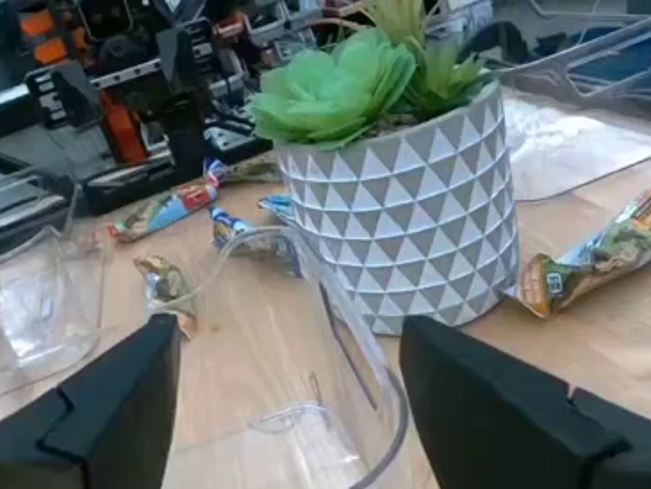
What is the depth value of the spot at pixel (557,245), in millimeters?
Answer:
401
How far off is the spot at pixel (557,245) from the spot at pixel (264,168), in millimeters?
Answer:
336
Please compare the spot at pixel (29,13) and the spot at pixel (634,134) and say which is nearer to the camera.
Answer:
spot at pixel (634,134)
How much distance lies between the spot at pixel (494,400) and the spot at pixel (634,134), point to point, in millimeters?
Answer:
492
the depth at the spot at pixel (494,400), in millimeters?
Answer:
80
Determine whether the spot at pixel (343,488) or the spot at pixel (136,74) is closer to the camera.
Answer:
spot at pixel (343,488)
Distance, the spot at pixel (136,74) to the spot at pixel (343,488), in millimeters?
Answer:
424
